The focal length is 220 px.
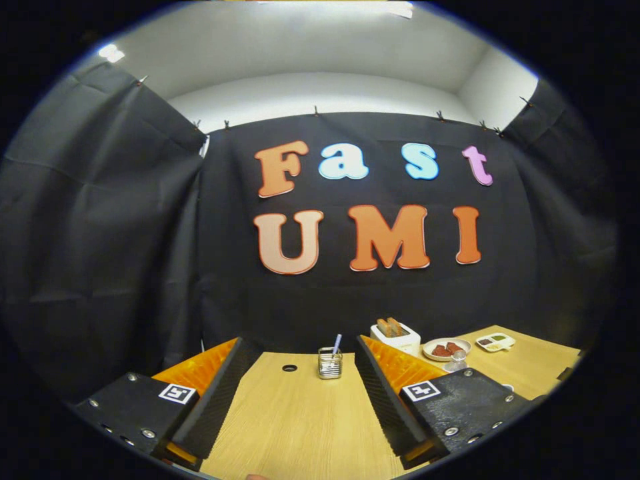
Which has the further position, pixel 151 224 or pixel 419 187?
pixel 419 187

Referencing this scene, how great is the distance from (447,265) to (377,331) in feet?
1.454

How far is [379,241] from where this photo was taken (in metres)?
0.868

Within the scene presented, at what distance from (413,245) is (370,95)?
1240mm

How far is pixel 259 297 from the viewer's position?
0.864 m

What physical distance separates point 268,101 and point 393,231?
4.318 feet

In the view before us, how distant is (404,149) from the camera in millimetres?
953

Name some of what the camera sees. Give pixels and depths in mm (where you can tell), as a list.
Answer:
- plate (446, 349): 618 mm
- white toaster (395, 334)
- small white dish (495, 342)
- wooden table (295, 427)
- small clear container (329, 364)

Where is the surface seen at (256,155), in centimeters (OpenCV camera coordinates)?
(-31.3, -49.6, 100.2)

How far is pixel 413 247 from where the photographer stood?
85.4 cm

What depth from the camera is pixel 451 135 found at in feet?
3.145

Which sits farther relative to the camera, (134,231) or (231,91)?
(231,91)

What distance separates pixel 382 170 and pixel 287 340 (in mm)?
957

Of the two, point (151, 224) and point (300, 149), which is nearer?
point (151, 224)

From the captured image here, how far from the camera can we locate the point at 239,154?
1.012 meters

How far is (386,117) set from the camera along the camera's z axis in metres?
1.001

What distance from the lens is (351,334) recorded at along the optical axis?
80.9 centimetres

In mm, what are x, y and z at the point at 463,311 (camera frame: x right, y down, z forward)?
(665, 356, 788)
